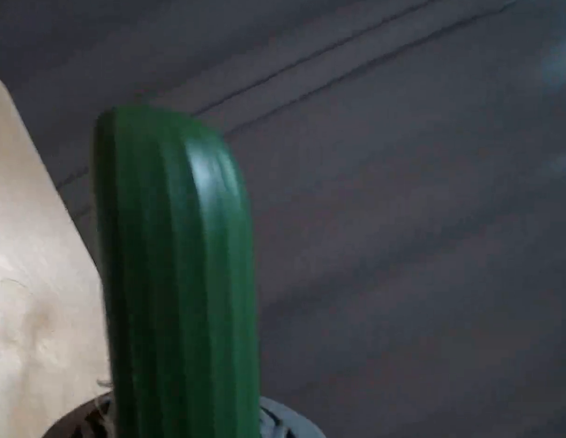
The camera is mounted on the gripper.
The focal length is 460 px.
Input: Which of these is closer to the viewer: the spot at [494, 122] or the spot at [222, 302]? Answer in JSON.
Output: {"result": "spot at [222, 302]"}
Input: Range to the spot at [368, 132]? Use centimeters. Answer in JSON.
Output: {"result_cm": 115.3}
Input: For the spot at [90, 34] and the spot at [96, 325], which is farther from the camera? Answer in JSON.
Output: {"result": "spot at [90, 34]"}
